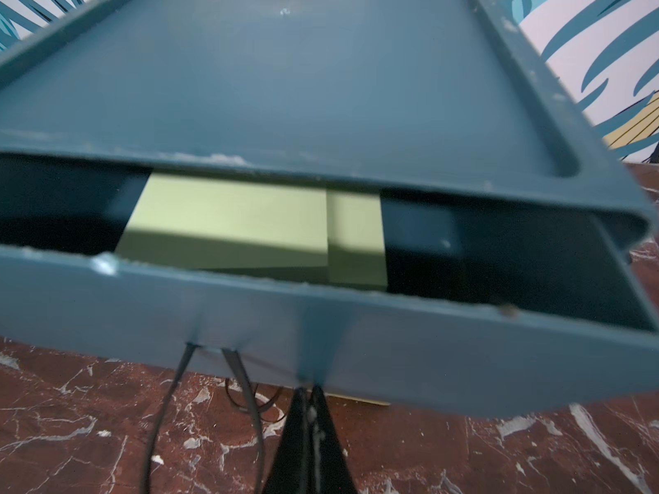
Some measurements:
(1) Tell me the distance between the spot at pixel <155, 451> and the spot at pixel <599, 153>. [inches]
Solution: About 11.8 inches, straight-line.
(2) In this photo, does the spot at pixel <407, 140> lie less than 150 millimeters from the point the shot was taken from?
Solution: yes
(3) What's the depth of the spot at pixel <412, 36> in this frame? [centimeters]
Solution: About 11.1 centimeters from the camera.
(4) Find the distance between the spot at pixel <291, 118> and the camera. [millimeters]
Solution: The camera is 79 millimeters from the spot at pixel <291, 118>.
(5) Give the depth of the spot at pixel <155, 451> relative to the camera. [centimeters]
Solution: Looks like 21.1 centimeters.
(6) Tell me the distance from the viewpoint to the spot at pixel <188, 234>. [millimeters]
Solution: About 86 millimeters from the camera.
